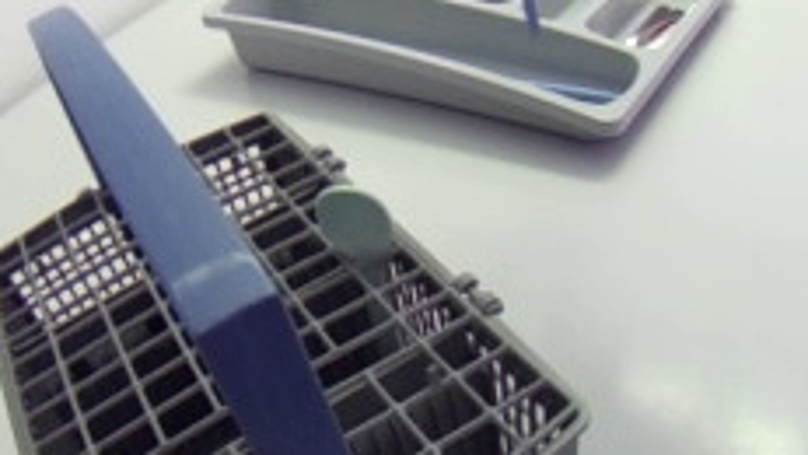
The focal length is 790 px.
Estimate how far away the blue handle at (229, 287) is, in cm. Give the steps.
Actual size ≈ 1.6 cm
Endpoints: (179, 316), (262, 270)
Size in the image = √((262 - 179)² + (316 - 270)²) = 95 px
Depth = focal length × actual size / size in the image = 790 × 1.6 / 95 = 13.3 cm
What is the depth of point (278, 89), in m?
0.60
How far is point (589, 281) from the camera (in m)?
0.40
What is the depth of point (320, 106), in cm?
57.3
